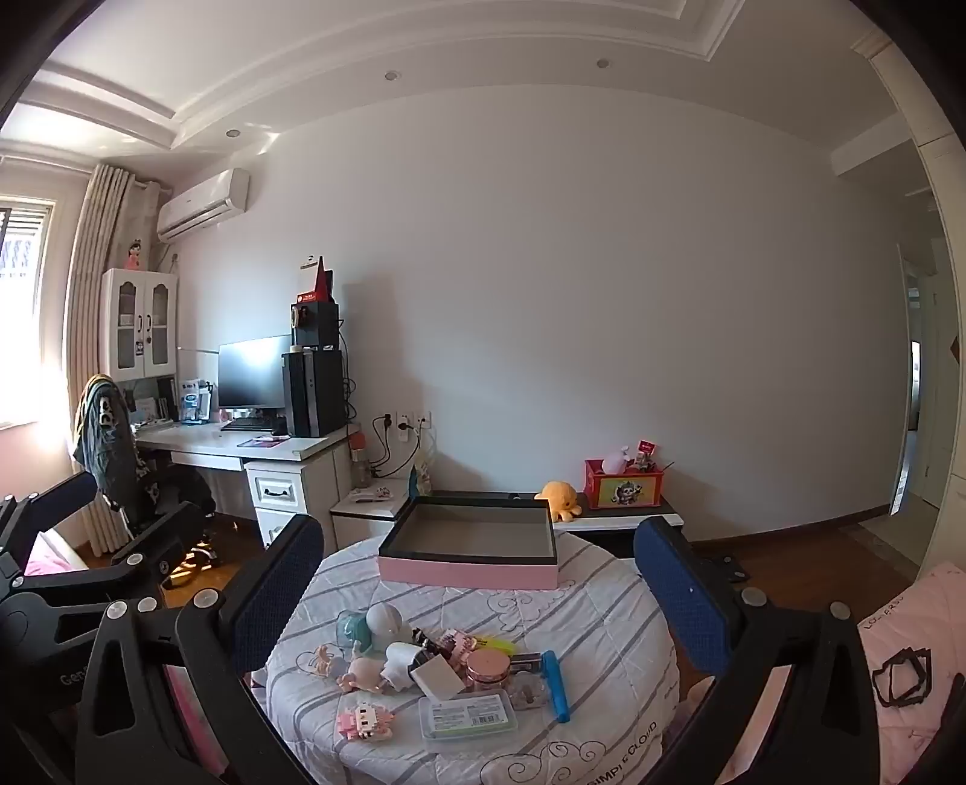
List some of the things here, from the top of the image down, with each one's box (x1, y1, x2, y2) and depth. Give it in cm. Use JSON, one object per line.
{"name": "white air conditioner", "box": [158, 168, 249, 243], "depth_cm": 156.2}
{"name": "computer monitor", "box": [218, 335, 291, 409], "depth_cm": 168.4}
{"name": "black computer tower", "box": [283, 347, 347, 438], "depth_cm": 146.1}
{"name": "pink toy figure", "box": [602, 446, 630, 475], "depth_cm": 154.1}
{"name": "red toy box", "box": [584, 459, 664, 509], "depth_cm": 149.8}
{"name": "orange plush toy", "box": [536, 481, 582, 523], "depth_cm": 145.4}
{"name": "pink and black box", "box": [377, 495, 558, 590], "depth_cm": 68.8}
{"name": "pink toy figure", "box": [443, 629, 478, 670], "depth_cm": 37.6}
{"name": "pink toy figure", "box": [315, 645, 333, 678], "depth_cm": 33.6}
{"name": "pink round container", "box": [465, 647, 510, 691], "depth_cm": 31.7}
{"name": "blue cylindrical tube", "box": [541, 650, 570, 723], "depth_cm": 34.4}
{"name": "pink toy figure", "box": [336, 657, 387, 694], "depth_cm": 32.1}
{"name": "clear plastic case", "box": [418, 690, 517, 749], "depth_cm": 26.4}

